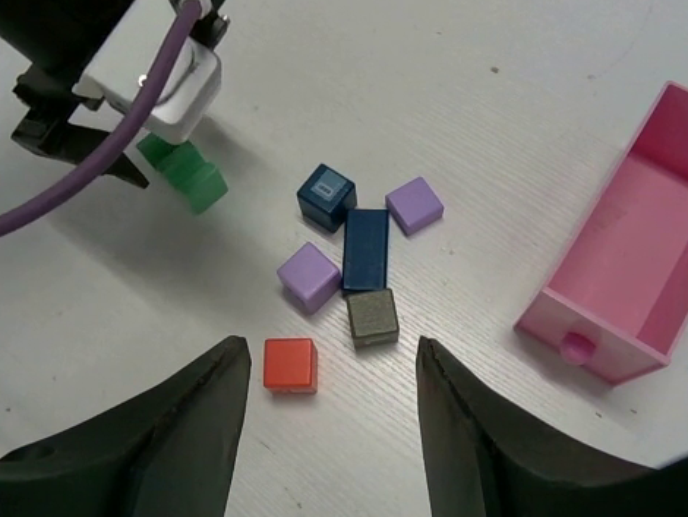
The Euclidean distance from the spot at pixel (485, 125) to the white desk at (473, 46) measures 7.4 centimeters.
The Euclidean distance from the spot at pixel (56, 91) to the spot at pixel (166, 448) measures 27.3 centimeters.
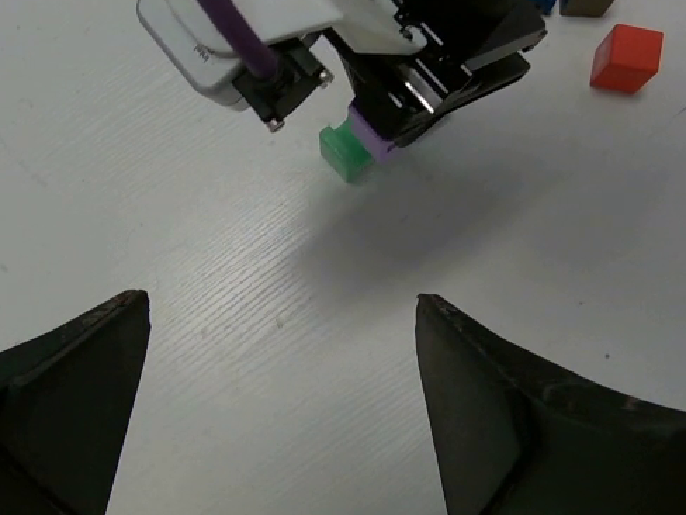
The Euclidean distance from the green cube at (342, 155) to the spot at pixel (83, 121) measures 19.0 centimeters.
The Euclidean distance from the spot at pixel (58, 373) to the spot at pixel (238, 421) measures 25.8 centimeters.
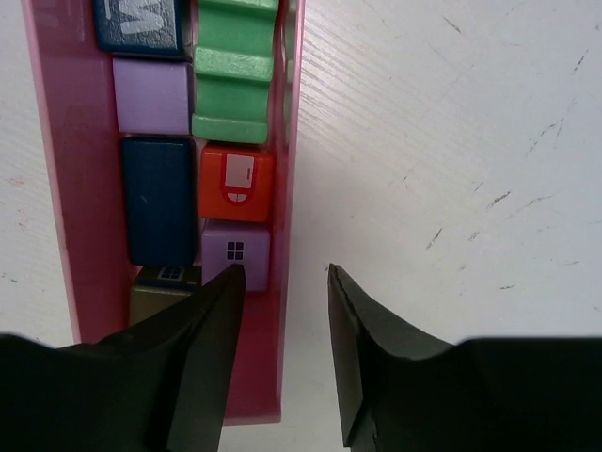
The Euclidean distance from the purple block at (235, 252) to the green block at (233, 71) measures 7.5 centimeters.
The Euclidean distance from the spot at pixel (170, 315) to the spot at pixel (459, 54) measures 18.2 centimeters.
